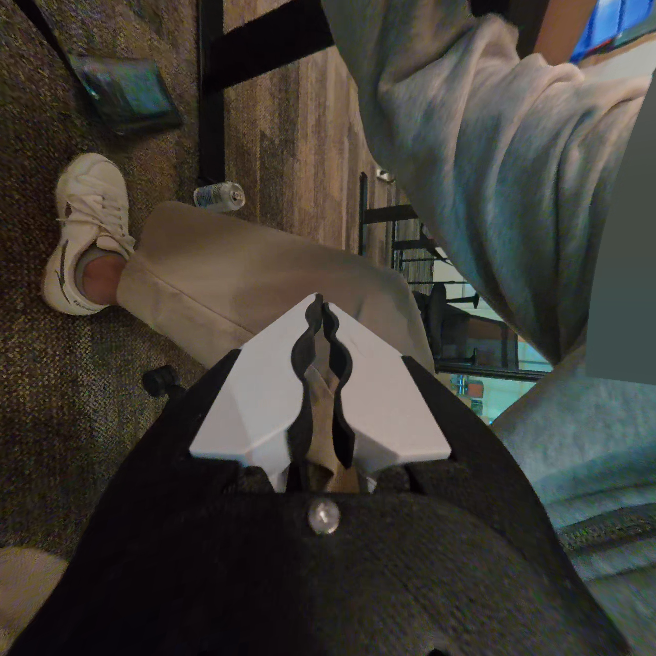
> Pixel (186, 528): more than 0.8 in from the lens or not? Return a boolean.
true
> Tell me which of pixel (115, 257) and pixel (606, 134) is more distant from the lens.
pixel (115, 257)
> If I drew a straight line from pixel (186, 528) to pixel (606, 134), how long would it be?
9.4 in
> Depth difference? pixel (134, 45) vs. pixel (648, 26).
8.6 in
